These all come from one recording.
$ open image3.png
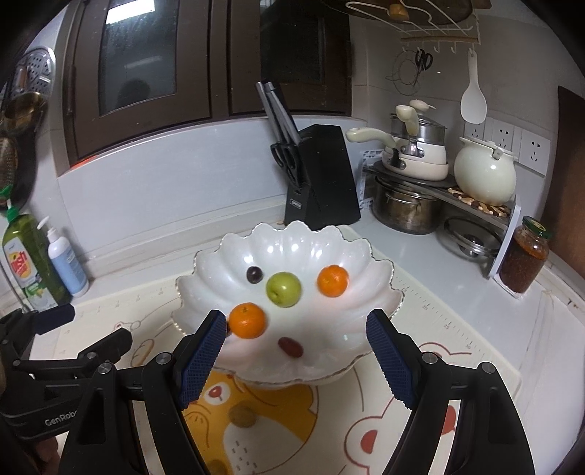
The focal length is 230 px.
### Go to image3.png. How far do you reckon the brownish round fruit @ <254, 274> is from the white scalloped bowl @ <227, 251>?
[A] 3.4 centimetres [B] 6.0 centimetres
B

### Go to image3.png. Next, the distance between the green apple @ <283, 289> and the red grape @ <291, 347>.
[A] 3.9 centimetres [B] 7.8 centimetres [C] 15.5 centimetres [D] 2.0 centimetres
B

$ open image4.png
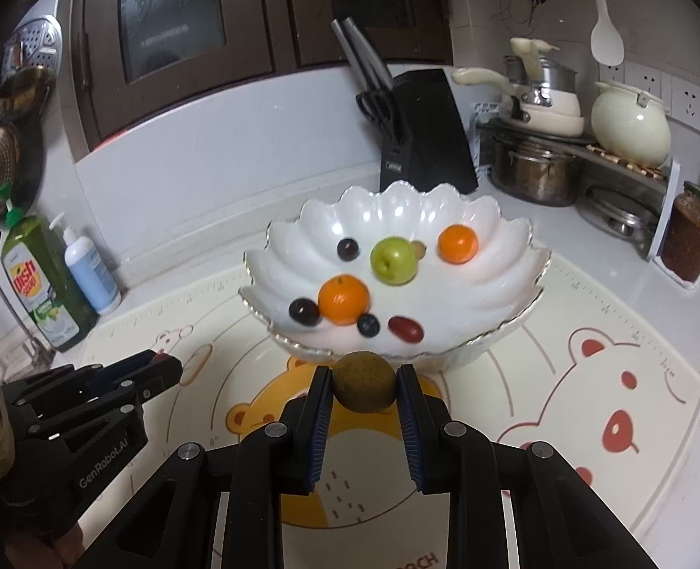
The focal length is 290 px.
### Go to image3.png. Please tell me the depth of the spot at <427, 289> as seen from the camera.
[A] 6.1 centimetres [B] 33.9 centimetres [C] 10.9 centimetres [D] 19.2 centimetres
B

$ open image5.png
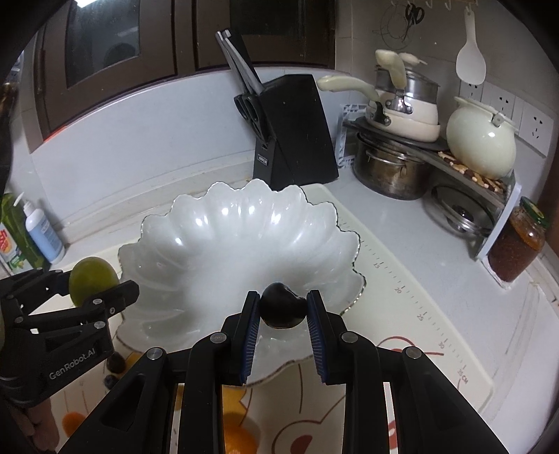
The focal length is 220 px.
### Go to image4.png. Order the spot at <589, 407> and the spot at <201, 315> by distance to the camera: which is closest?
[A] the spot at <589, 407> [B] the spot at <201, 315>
A

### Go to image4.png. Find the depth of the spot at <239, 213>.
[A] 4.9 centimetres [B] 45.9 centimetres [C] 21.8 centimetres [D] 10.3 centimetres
B

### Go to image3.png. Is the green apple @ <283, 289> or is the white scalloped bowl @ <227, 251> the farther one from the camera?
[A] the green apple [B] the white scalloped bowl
B

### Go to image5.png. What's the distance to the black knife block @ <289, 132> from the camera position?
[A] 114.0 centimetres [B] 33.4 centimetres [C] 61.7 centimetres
B

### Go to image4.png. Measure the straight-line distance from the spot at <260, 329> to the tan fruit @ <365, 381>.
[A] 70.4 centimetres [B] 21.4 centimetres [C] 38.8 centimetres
B

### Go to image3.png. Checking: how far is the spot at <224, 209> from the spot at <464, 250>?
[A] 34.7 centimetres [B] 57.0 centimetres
B

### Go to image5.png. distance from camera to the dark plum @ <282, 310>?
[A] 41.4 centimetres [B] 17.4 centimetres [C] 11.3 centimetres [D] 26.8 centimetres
C

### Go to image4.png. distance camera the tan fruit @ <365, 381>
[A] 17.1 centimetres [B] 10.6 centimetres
B

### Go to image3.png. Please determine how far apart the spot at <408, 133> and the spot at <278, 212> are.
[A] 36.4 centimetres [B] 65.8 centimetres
A

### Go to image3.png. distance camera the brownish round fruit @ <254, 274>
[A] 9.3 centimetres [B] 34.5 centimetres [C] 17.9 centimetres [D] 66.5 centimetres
B

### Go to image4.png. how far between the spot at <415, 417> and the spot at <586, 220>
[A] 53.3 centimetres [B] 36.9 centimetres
A

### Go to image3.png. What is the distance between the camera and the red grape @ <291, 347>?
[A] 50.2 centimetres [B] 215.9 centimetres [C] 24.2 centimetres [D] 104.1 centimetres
C

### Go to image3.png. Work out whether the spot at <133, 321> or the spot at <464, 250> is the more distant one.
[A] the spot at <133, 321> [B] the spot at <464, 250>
B

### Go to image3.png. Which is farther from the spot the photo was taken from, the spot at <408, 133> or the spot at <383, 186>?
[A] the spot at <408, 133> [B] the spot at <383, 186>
B

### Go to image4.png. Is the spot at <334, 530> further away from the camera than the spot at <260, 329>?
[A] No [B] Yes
A

